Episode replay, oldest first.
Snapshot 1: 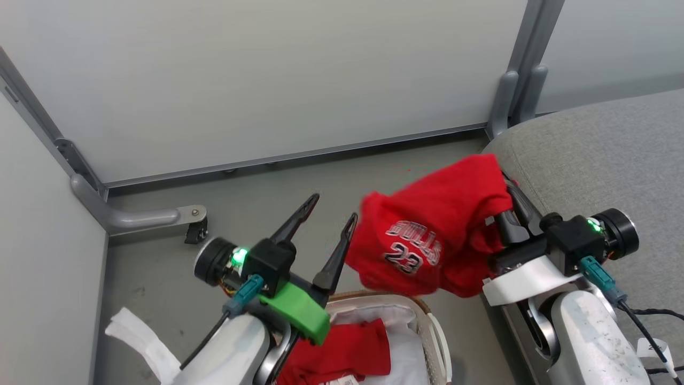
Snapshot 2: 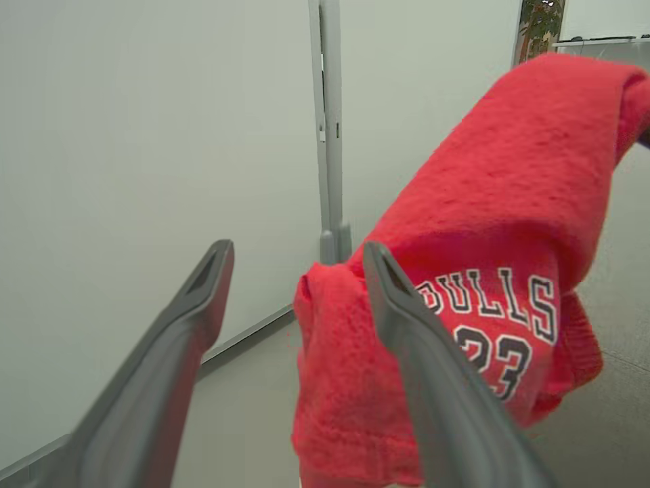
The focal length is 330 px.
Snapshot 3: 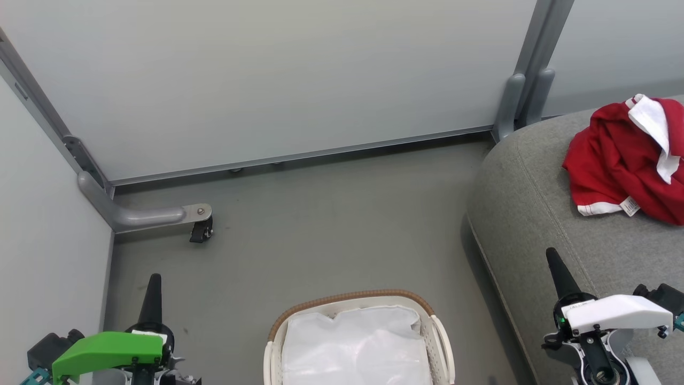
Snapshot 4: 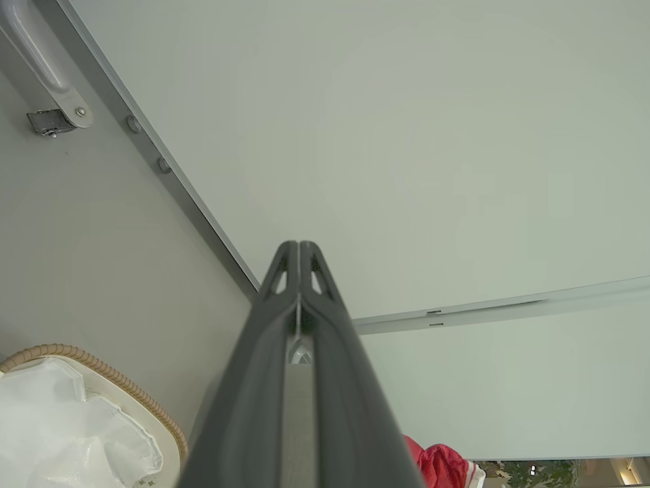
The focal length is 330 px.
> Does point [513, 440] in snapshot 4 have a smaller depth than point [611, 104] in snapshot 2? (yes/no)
No
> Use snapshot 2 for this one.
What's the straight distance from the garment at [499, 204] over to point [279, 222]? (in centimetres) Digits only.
63.2
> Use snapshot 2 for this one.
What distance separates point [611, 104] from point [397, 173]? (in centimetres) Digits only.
90.3
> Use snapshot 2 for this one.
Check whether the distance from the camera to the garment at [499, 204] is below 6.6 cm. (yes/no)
No
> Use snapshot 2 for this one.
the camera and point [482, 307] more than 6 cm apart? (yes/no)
Yes
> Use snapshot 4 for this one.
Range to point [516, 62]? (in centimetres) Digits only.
48.2
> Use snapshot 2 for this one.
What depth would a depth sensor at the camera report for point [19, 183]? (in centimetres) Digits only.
38.9
